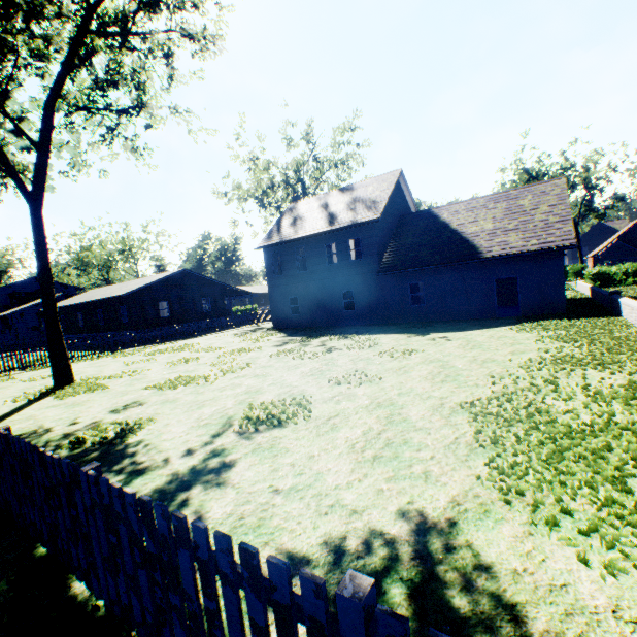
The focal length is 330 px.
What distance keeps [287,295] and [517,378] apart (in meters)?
20.9

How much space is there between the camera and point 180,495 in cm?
449

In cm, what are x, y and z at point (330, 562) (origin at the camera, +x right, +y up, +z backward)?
(11, -228, -306)

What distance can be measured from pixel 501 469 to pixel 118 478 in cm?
556

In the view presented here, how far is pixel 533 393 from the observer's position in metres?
6.55

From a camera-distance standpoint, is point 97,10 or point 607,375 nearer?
point 607,375

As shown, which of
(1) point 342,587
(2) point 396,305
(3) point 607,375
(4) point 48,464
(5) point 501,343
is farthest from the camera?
(2) point 396,305

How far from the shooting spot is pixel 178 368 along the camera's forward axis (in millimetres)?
14387

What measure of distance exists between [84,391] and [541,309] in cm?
2125

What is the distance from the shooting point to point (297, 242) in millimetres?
25728

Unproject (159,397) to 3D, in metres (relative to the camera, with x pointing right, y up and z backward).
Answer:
(-4.75, -2.35, -9.86)

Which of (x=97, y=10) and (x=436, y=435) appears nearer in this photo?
(x=436, y=435)

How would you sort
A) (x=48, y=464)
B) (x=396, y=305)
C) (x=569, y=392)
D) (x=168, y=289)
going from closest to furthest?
(x=48, y=464), (x=569, y=392), (x=396, y=305), (x=168, y=289)

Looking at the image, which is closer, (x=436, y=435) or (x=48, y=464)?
(x=48, y=464)

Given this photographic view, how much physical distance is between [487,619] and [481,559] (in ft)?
1.87

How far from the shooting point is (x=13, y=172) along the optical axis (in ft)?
40.4

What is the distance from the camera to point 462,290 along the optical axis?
19470 millimetres

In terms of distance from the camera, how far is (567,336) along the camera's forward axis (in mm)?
11208

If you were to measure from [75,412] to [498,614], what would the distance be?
10630 mm

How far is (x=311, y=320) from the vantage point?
85.0 feet

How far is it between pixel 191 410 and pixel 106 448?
2.03 meters

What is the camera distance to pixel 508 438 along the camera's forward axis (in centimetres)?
488

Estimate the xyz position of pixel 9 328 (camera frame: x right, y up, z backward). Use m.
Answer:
(-41.60, -1.28, -44.86)
